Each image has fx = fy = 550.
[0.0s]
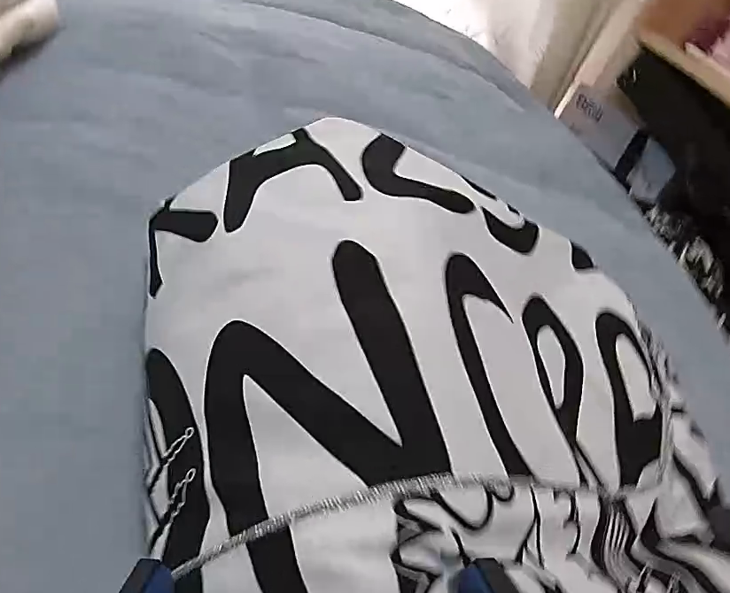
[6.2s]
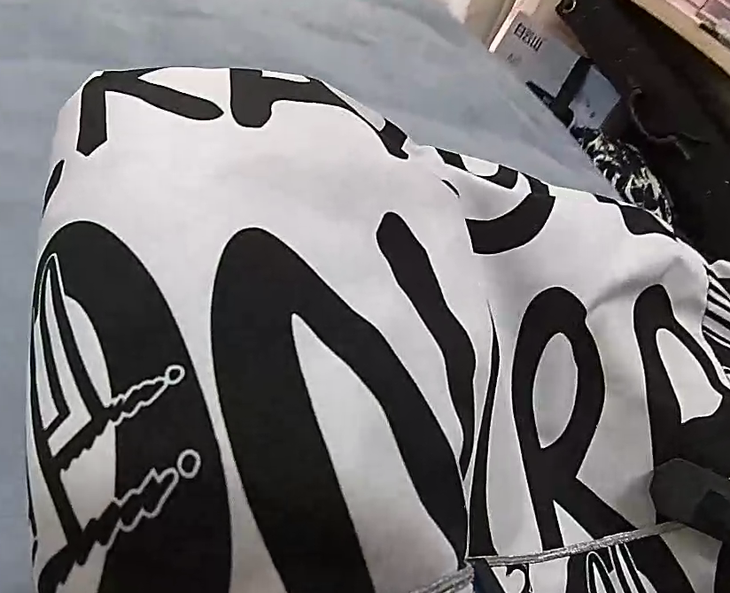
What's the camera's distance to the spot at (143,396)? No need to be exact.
about 8 cm
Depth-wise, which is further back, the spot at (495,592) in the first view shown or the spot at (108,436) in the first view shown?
the spot at (108,436) in the first view shown
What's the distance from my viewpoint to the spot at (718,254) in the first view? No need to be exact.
about 83 cm
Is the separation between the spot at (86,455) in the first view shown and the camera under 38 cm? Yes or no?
yes
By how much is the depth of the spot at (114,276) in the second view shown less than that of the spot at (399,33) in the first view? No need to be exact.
68 cm
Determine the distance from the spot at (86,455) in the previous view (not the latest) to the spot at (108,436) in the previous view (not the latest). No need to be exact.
about 1 cm
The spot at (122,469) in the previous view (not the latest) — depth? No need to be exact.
about 16 cm
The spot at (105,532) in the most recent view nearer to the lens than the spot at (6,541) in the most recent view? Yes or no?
yes
